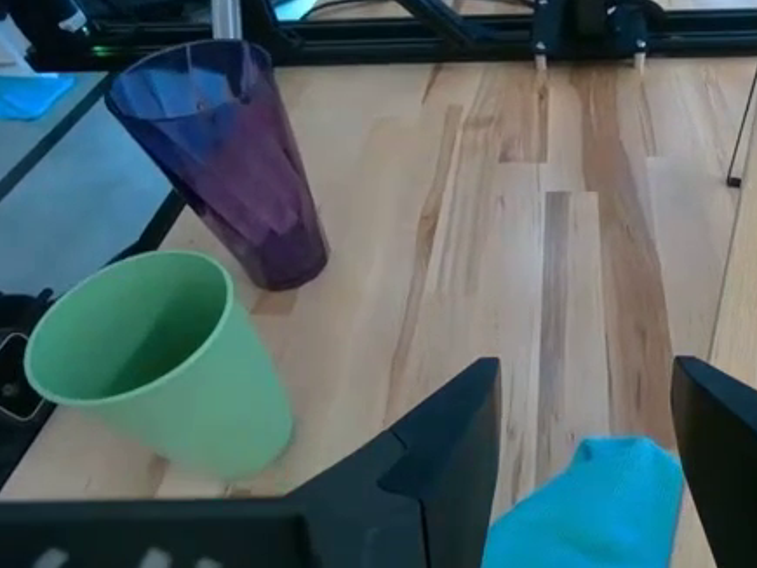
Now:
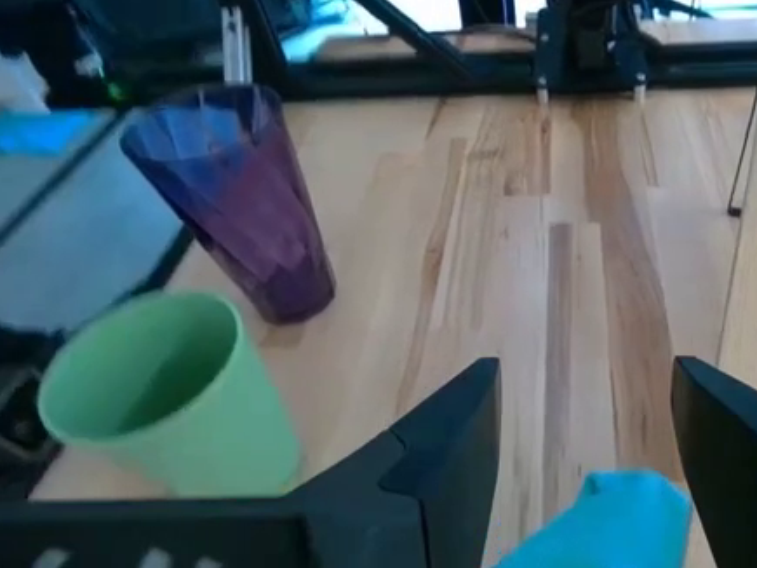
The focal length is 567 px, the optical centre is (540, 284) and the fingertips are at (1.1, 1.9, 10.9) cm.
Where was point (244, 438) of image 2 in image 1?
[236, 402]
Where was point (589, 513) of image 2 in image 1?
[582, 478]
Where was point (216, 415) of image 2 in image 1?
[207, 379]
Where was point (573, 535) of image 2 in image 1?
[566, 500]
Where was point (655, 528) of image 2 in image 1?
[647, 495]
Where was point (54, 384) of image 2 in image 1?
[41, 343]
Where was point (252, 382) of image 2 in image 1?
[244, 348]
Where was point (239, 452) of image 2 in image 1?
[231, 416]
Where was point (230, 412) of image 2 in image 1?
[221, 374]
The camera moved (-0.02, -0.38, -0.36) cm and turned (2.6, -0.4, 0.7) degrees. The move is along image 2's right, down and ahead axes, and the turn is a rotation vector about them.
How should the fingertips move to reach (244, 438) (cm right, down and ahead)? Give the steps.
Same point in image 1: (236, 402)
Lens distortion: small
Corrected for the turn = (236, 402) rotated by (-2.6, 0.4, -0.7) degrees = (239, 432)
Parallax in y = 432 - 438 = -6 px, too small to triangulate
Estimated depth ≈ 27.5 cm
Right of the camera = (x - centre x) × depth / focal length = (244 - 540) × 27.5 / 567 = -14.4 cm
Down from the camera = (y - centre y) × depth / focal length = (438 - 284) × 27.5 / 567 = 7.5 cm
From the fingertips = (right, down, depth) - fingertips = (-14.4, 7.5, 27.5) - (1.1, 1.9, 10.9) = (-15.5, 5.6, 16.6) cm
Between the fingers? no
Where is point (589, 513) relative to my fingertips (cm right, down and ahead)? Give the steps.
Same point in image 1: (582, 478)
Lens distortion: small
Corrected for the turn = (582, 478) rotated by (-2.6, 0.4, -0.7) degrees = (589, 507)
Parallax in y = 507 - 513 = -6 px, too small to triangulate
Estimated depth ≈ 28.5 cm
Right of the camera = (x - centre x) × depth / focal length = (589 - 540) × 28.5 / 567 = 2.5 cm
Down from the camera = (y - centre y) × depth / focal length = (513 - 284) × 28.5 / 567 = 11.5 cm
From the fingertips = (right, down, depth) - fingertips = (2.5, 11.5, 28.5) - (1.1, 1.9, 10.9) = (1.4, 9.6, 17.6) cm
Between the fingers? no
